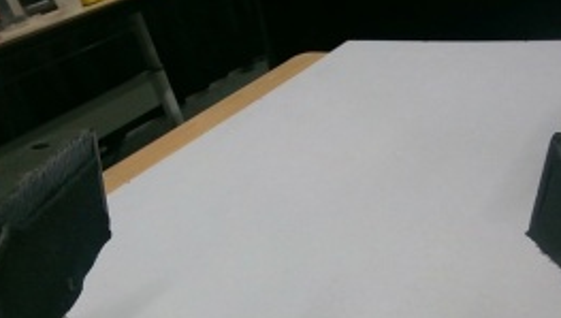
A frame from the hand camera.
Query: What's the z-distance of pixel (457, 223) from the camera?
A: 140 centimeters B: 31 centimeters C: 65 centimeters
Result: B
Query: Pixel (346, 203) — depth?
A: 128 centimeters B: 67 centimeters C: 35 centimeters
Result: C
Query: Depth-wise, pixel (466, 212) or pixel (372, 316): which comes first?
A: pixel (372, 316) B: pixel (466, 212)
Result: A
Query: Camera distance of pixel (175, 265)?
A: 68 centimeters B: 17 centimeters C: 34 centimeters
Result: C
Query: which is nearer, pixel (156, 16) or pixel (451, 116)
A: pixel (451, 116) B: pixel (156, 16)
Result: A
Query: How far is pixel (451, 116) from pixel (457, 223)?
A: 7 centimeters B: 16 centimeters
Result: B
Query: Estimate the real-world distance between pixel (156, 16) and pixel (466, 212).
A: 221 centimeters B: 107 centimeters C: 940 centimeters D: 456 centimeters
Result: A
